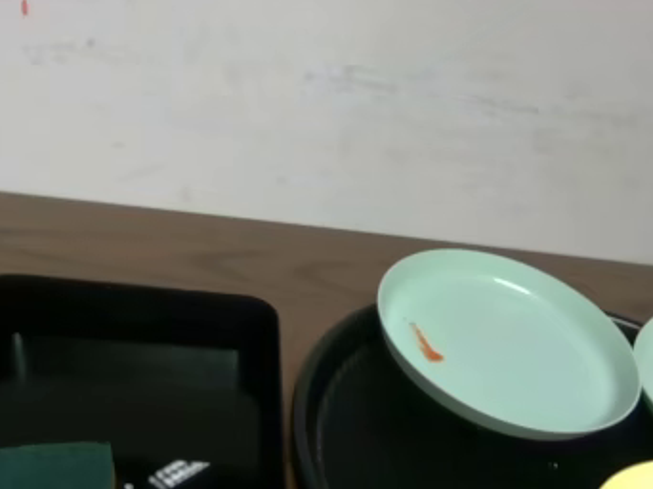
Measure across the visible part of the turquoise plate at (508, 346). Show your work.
Actual span ≈ 18.1 cm
Edges: (382, 284), (631, 409)
Span in the image = √((631 - 382)² + (409 - 284)²) = 279 px
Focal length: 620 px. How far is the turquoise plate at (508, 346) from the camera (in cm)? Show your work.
Distance from the camera = focal length × actual span / span in the image = 620 × 18.1 / 279 = 40.2 cm
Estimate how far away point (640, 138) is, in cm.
57.8
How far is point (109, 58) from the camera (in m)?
0.54
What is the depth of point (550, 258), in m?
0.63
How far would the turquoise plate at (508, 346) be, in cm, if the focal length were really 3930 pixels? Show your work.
Distance from the camera = focal length × actual span / span in the image = 3930 × 18.1 / 279 = 255.0 cm
